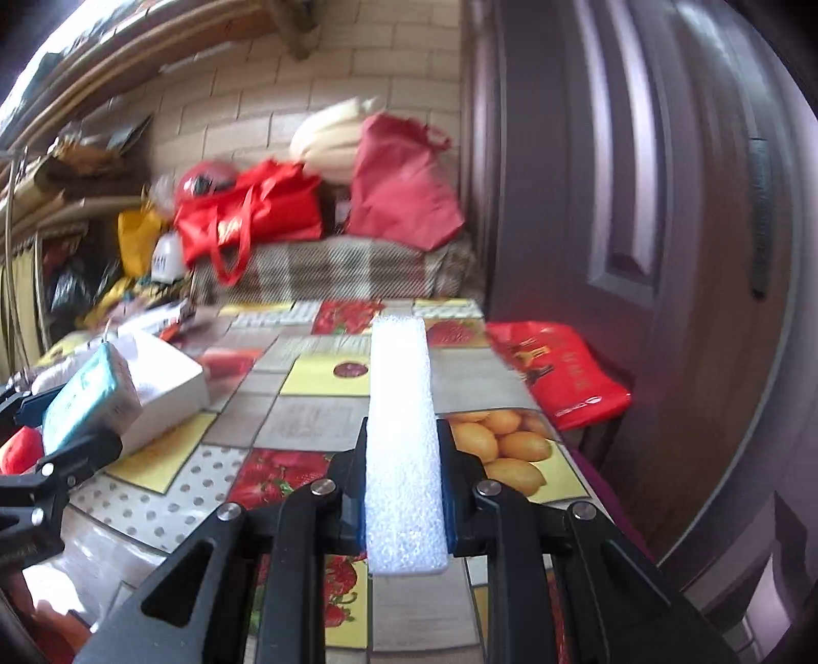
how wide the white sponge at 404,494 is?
21 millimetres
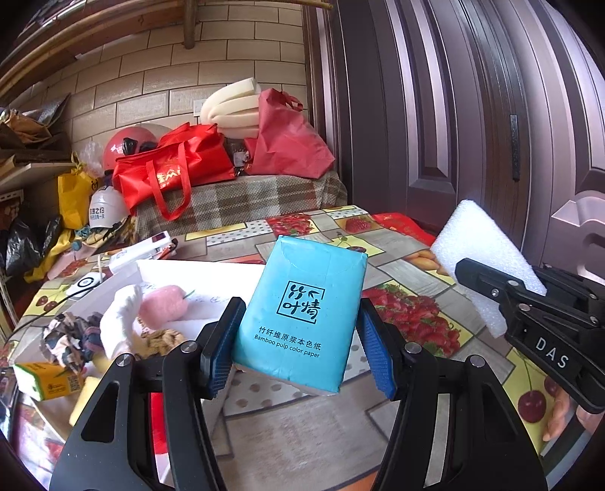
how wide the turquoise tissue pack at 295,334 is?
47 millimetres
